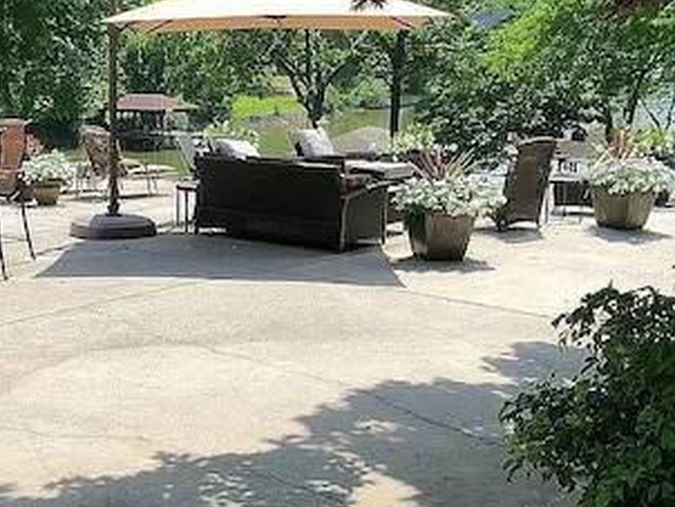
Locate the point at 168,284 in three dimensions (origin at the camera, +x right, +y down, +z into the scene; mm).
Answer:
(-1255, 233, 7482)

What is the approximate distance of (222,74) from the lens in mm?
20213

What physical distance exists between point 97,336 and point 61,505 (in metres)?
2.44

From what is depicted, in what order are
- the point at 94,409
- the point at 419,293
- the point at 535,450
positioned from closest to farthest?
the point at 535,450 < the point at 94,409 < the point at 419,293

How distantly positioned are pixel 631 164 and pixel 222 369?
630 cm

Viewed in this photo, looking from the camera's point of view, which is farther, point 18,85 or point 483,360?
point 18,85

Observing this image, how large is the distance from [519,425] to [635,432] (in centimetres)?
41

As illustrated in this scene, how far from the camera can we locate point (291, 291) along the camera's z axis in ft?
24.3

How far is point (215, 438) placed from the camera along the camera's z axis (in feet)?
14.4

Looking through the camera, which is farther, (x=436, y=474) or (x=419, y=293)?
(x=419, y=293)

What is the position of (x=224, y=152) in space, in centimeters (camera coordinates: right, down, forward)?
(-116, -103, 1035)

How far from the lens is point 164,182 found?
16.2 meters

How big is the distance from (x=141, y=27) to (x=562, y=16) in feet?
22.9

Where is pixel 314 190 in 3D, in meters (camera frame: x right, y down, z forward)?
(-0.22, -0.55, 9.03)

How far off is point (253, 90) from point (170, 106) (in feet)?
6.71

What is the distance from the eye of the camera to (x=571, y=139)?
49.5 ft

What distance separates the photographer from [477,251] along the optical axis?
920 centimetres

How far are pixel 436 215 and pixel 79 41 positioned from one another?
1343 cm

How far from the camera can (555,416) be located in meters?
2.91

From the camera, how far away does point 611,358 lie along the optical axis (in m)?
2.86

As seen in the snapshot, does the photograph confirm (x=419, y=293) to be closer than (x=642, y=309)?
No

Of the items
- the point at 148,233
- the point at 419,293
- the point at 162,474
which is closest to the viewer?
the point at 162,474

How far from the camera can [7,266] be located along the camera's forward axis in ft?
26.3
